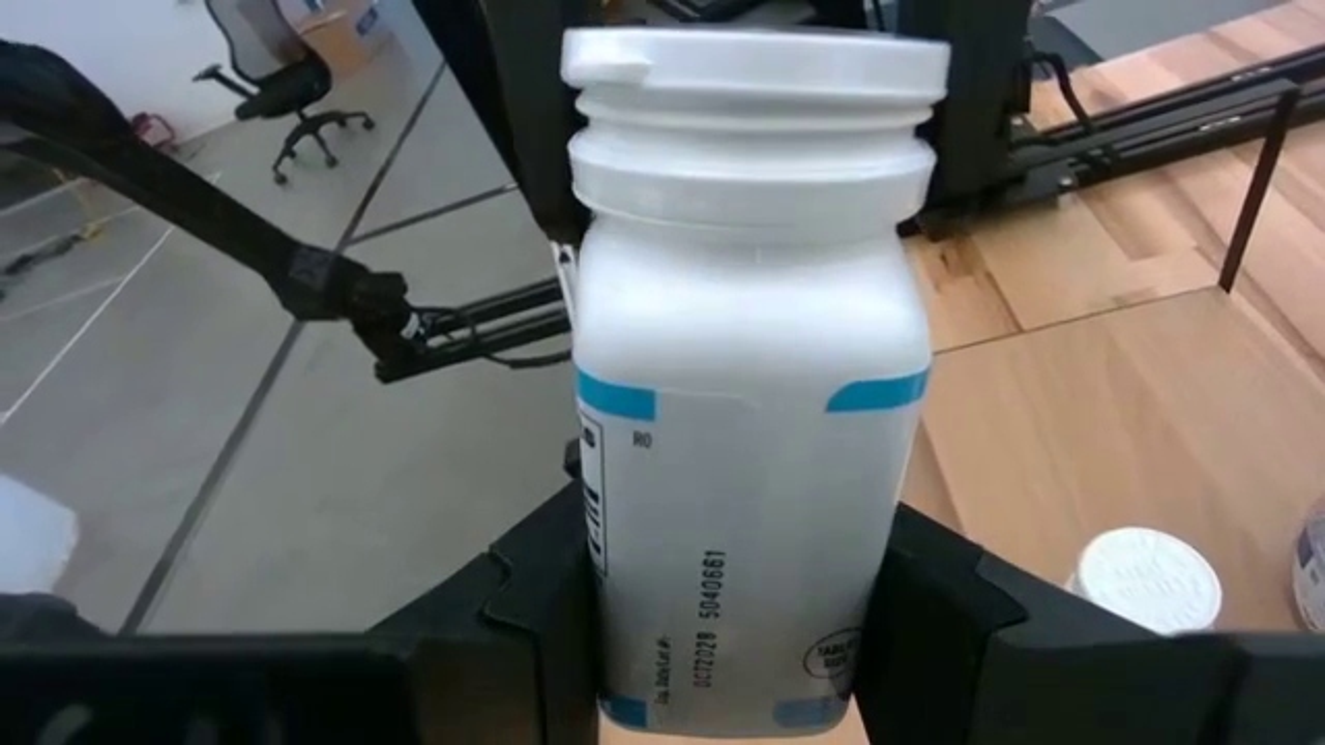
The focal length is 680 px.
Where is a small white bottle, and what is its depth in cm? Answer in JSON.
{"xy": [752, 162], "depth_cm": 5.8}
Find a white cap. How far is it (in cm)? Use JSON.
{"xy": [1147, 578], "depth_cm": 24.7}
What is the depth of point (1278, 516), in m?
0.33
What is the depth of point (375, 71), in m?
4.98
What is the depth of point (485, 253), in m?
2.67
